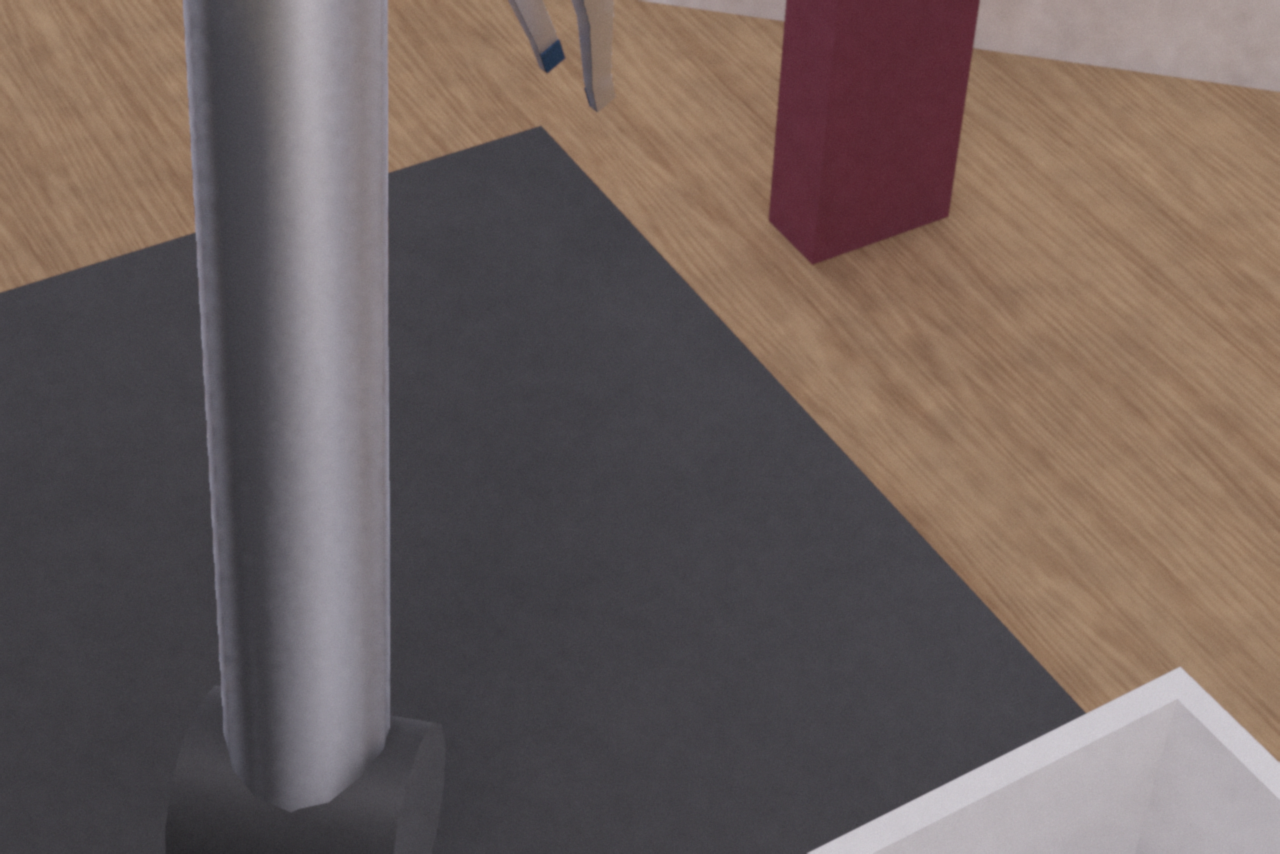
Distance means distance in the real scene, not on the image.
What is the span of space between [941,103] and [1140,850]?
1872 millimetres

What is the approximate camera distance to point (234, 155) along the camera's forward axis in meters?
0.704

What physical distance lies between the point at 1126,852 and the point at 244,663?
0.362 meters

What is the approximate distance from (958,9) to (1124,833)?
6.017ft

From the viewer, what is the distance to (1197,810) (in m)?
0.887

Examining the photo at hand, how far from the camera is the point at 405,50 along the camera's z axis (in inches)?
121.77

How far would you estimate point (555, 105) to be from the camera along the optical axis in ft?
9.872

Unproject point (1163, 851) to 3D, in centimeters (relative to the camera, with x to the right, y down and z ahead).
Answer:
(20.5, 16.7, 91.8)

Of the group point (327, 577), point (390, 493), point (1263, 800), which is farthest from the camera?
point (390, 493)

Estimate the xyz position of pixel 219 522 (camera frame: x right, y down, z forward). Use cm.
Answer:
(-14.2, 3.2, 79.2)

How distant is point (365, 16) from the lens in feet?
2.268

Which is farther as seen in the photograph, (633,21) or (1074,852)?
(633,21)

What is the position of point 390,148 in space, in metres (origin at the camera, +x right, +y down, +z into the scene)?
(-0.313, -0.349, 2.930)

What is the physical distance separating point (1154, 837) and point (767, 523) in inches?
14.63

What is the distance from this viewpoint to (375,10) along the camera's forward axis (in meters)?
0.695

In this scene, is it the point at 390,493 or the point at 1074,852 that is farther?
the point at 390,493

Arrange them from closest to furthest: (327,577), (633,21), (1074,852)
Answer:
(327,577) < (1074,852) < (633,21)

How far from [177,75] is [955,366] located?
110.3cm

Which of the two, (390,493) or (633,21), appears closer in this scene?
(390,493)

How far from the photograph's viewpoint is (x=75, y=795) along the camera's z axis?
3.614 ft

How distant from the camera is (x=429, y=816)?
2.953 ft

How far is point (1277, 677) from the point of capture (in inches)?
91.17

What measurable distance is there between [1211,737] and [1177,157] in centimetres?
219.9
